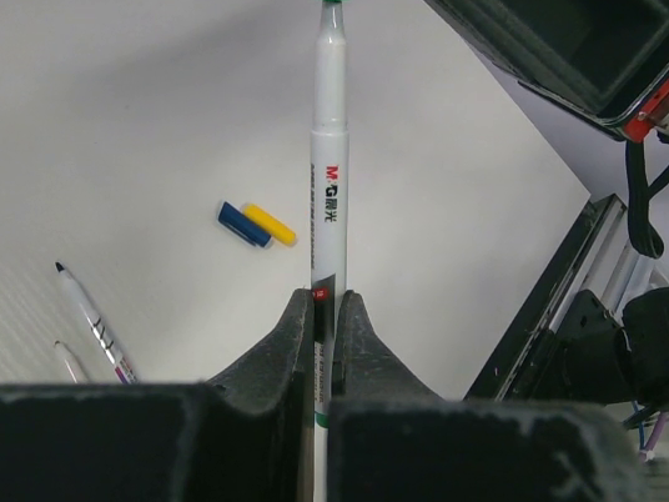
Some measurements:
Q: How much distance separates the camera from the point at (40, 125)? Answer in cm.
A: 32
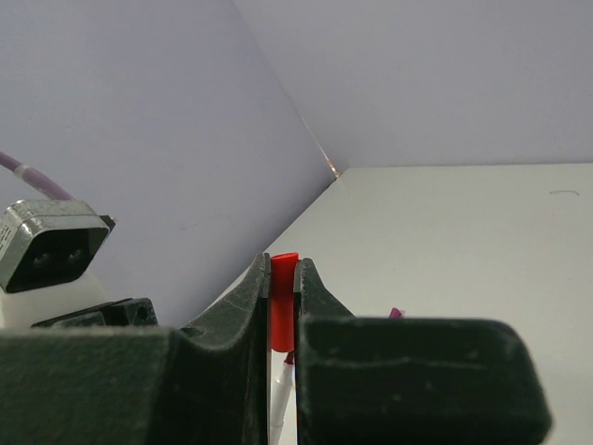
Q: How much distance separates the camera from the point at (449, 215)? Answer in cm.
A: 58
